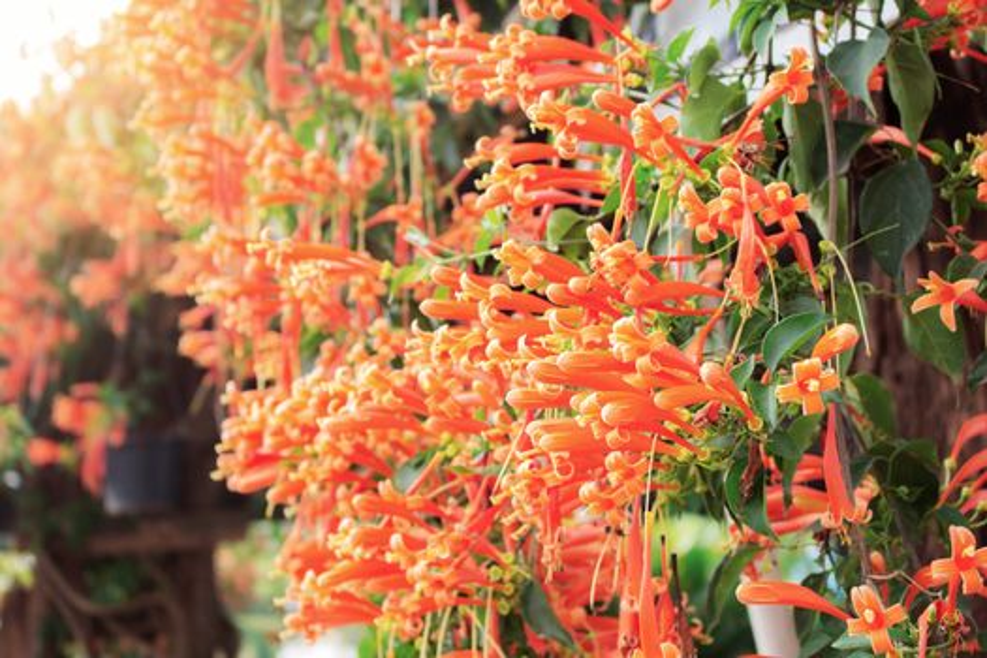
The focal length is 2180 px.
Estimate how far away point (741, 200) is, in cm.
122.1
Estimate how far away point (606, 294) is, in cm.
122.6
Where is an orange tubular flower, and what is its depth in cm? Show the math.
Position in the image: (786, 596)
Endpoints: (737, 587), (848, 615)
Size in pixels = √((848 - 737)² + (615 - 587)²) = 114 px
Physical size ≈ 6.3 cm
Distance = focal length × physical size / size in pixels = 2180 × 6.3 / 114 = 120.5 cm
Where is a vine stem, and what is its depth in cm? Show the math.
Position in the image: (828, 134)
Endpoints: (813, 21), (837, 243)
Size in pixels = √((837 - 813)² + (243 - 21)²) = 223 px
Physical size ≈ 13.9 cm
Distance = focal length × physical size / size in pixels = 2180 × 13.9 / 223 = 135.9 cm
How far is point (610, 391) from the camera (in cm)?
118.2
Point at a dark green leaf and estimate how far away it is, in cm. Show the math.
Position in the image: (895, 213)
Endpoints: (884, 269), (907, 160)
Size in pixels = √((907 - 884)² + (269 - 160)²) = 111 px
Physical size ≈ 6.9 cm
Distance = focal length × physical size / size in pixels = 2180 × 6.9 / 111 = 135.5 cm
